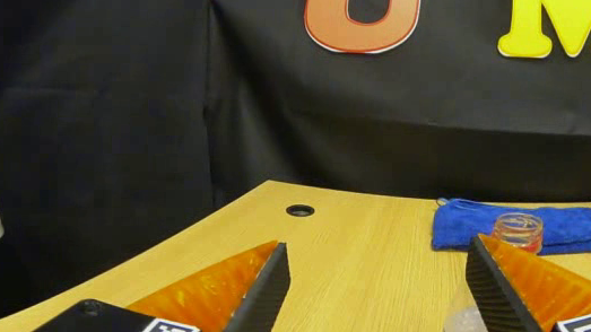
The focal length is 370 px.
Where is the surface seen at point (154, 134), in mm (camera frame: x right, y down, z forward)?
(-312, -63, 752)

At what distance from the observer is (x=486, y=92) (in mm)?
572

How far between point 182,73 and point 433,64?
0.53 meters

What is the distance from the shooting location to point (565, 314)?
7.6 cm

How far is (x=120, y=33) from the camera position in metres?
0.63

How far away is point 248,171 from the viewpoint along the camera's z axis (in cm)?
87.0

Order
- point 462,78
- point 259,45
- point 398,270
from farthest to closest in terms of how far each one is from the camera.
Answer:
point 259,45 → point 462,78 → point 398,270

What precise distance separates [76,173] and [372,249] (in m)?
0.58

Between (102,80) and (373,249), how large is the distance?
1.987 ft

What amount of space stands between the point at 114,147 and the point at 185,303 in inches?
27.07

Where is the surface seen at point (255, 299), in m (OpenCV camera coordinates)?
(-0.015, 0.052, 0.115)

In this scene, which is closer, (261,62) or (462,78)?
(462,78)

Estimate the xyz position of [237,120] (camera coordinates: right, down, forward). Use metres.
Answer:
(-0.137, -0.117, 0.839)

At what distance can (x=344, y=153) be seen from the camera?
0.74 meters

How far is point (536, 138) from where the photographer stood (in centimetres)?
55.3

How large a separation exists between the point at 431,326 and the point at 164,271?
315 mm

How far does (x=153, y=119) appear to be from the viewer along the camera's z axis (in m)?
0.74

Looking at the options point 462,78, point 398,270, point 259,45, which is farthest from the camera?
point 259,45

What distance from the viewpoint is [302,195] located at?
29.27 inches

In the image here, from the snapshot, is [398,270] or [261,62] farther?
[261,62]

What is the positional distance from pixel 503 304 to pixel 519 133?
0.59m

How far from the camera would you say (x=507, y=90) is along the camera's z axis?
1.820 ft
